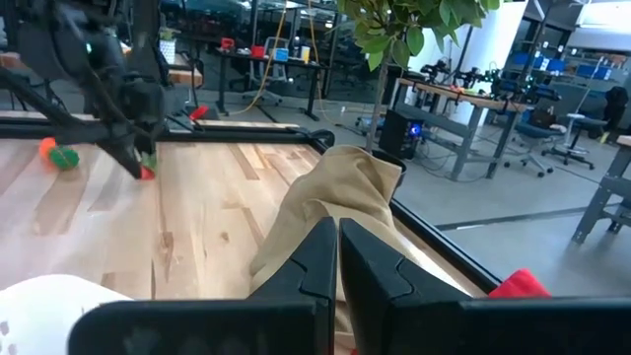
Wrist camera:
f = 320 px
**Question:** Can you tell how much farther the camera is from the surface at (x=581, y=38) than from the surface at (x=55, y=283)? Give it in cm. Reply in plain English.
**Answer:** About 415 cm further away.

**Question:** Can you tell how much farther the camera is from the surface at (x=520, y=126) than from the surface at (x=222, y=228)? Give it in cm. Reply in plain English.
**Answer:** About 331 cm further away.

**Question:** Can you tell how much farther the camera is from the surface at (x=574, y=121) than from the surface at (x=267, y=229)? Give it in cm. Reply in plain English.
**Answer:** About 339 cm further away.

**Question:** How far apart, point to point, are the surface at (x=520, y=126) and the surface at (x=55, y=283)? Give it in cm. Reply in plain English.
**Answer:** That's roughly 443 cm.

**Question:** Can you tell how far the surface at (x=367, y=163) is from the camera? Give it in cm. Reply in plain English.
**Answer:** The surface at (x=367, y=163) sits about 40 cm away.

